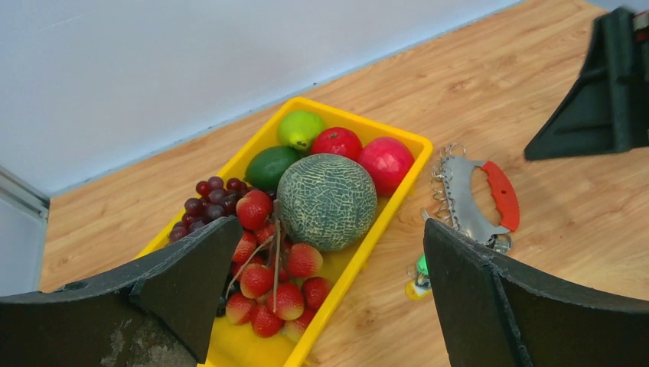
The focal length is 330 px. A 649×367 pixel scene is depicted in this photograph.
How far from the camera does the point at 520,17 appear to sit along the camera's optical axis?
2.223ft

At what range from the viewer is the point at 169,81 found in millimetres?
559

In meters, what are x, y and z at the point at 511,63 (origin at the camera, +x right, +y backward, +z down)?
(0.331, -0.599, -0.226)

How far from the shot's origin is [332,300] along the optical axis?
0.337m

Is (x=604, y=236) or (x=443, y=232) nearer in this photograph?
(x=443, y=232)

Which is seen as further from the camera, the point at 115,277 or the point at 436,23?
the point at 436,23

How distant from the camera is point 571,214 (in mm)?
414

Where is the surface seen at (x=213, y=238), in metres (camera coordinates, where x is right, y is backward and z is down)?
(-0.043, -0.123, 0.019)

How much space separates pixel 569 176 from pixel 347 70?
431mm

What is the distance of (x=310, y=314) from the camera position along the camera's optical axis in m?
0.361

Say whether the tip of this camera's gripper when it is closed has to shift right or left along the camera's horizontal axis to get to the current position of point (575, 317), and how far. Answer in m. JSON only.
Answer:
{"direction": "right", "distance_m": 0.044}

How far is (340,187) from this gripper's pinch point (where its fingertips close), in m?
0.206

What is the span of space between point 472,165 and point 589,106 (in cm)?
22.6

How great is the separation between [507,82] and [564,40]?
16.7 cm

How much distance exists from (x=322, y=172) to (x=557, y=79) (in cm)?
47.0

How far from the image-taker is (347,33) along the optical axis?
62.5 centimetres

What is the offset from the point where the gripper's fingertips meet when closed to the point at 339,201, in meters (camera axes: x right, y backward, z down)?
(0.011, -0.202, -0.002)

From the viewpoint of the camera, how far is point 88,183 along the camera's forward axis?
0.594 metres

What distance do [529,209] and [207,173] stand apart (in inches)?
19.23

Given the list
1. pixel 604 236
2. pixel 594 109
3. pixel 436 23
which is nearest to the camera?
pixel 594 109

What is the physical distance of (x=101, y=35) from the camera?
18.65 inches

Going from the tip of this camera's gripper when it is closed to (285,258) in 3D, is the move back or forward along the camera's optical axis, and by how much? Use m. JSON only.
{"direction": "forward", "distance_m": 0.215}

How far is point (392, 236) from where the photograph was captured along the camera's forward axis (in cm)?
43.7

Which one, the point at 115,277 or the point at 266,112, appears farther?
the point at 266,112

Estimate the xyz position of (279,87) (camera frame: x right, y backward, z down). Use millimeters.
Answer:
(-100, -650, -195)

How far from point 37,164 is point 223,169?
37.1 cm

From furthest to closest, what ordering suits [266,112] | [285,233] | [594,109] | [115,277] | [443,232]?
[266,112] > [285,233] > [594,109] > [443,232] > [115,277]
